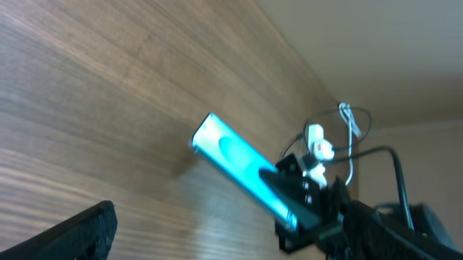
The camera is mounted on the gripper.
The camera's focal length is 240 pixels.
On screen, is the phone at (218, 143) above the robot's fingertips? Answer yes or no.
Yes
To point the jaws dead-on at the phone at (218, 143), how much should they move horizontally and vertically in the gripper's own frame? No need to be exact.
0.01 m to the left, then 0.05 m down
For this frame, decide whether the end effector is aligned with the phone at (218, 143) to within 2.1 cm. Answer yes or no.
No
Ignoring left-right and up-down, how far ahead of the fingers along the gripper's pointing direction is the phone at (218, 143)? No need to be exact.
0.15 m
